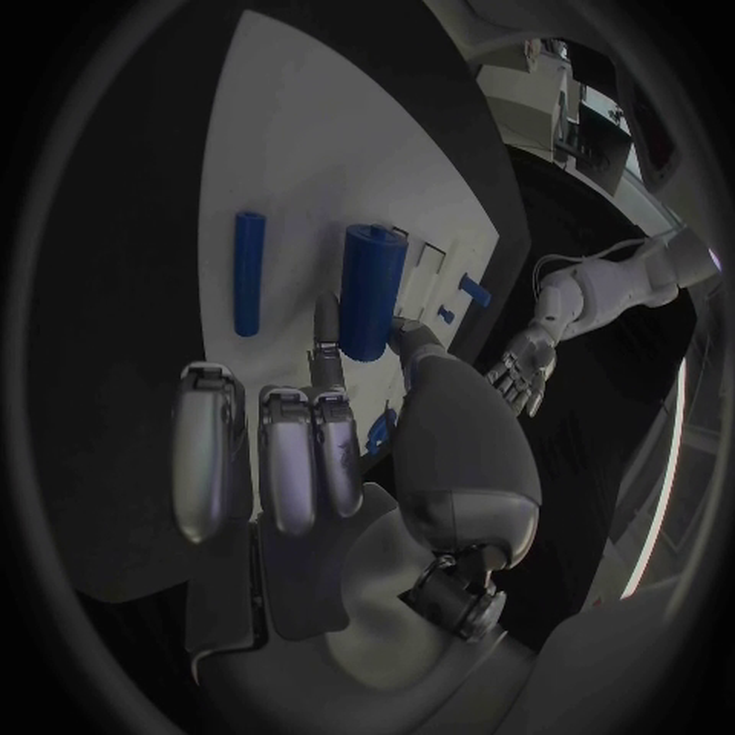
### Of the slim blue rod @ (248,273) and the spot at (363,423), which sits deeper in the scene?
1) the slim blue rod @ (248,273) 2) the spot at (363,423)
2)

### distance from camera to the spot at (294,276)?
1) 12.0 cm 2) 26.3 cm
1)

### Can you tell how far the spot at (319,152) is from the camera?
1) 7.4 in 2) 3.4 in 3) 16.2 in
2)

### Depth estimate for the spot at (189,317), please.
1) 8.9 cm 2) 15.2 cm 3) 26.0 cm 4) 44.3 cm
1)

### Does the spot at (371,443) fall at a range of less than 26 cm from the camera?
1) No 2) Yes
1)

